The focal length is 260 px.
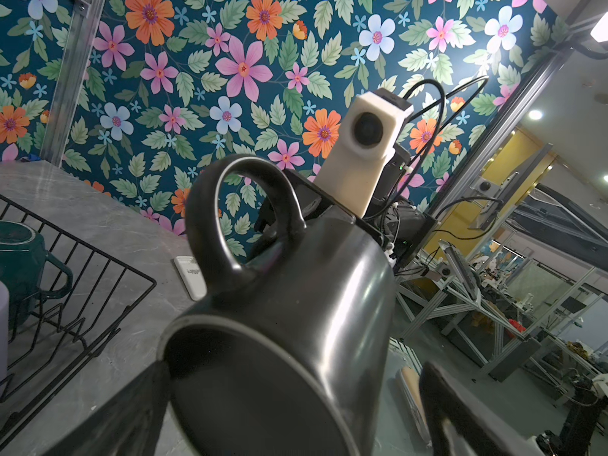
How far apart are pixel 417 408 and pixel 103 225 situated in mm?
866

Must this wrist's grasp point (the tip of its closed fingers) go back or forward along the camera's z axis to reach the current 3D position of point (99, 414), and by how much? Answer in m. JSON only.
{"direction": "back", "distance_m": 0.027}

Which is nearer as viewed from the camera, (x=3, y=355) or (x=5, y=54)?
(x=3, y=355)

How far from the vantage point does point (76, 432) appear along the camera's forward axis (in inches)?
2.38

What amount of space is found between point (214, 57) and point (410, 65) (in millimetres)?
500

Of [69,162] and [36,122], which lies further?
[69,162]

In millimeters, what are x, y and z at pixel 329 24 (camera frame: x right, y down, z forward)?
(61, -466, 629)

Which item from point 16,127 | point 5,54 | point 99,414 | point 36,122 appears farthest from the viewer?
point 36,122

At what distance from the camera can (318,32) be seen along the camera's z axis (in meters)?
0.64

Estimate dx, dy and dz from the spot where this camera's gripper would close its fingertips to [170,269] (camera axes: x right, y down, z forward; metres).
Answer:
(-0.315, 0.042, 0.499)

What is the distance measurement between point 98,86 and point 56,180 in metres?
0.25

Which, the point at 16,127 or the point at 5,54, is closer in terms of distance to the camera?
the point at 5,54

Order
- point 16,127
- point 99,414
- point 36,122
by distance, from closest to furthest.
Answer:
point 99,414, point 16,127, point 36,122

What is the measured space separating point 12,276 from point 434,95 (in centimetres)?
87.5

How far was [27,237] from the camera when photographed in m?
0.29

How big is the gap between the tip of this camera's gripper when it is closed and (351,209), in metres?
0.14

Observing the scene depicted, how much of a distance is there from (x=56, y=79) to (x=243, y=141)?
1.554 feet

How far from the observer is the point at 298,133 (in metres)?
0.71

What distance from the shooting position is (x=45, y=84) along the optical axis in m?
0.60

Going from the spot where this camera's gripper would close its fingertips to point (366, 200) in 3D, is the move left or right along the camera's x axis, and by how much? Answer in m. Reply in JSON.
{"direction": "right", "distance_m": 0.054}

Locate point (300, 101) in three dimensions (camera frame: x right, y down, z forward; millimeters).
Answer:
(-10, -315, 683)

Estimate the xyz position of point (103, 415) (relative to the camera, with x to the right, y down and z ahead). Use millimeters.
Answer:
(-54, 47, 66)

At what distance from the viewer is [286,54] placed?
0.65 m

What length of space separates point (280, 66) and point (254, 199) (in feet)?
1.11

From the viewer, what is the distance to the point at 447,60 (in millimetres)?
659

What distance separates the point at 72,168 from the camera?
2.356 ft

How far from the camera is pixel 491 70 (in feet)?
2.20
